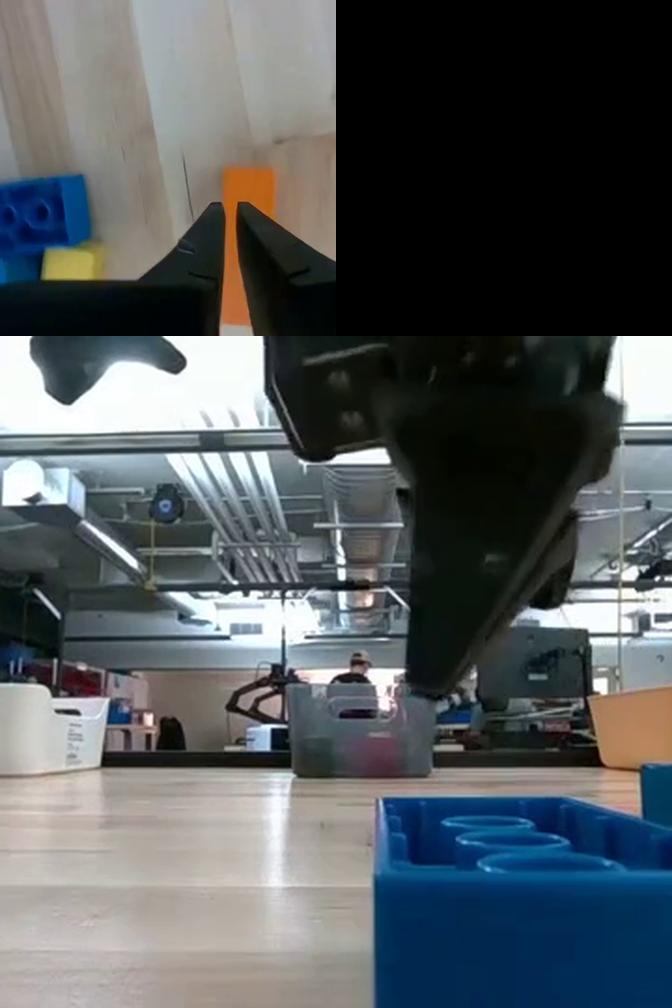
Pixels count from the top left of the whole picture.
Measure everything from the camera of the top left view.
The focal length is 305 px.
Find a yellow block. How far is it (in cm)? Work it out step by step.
Position in the image: (73, 264)
Edge pixels: (43, 260), (103, 259)
Apparent span = sqrt((103 - 43)^2 + (260 - 259)^2) = 60 px
Physical span: about 2.7 cm
Distance = focal length * physical span / apparent span = 305 * 2.7 / 60 = 13.7 cm
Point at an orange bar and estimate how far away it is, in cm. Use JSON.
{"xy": [250, 187], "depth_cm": 14.3}
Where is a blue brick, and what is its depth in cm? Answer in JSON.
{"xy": [10, 214], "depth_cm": 13.5}
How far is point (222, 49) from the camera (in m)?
0.146
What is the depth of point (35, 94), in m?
0.154
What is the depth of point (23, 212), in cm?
13.3
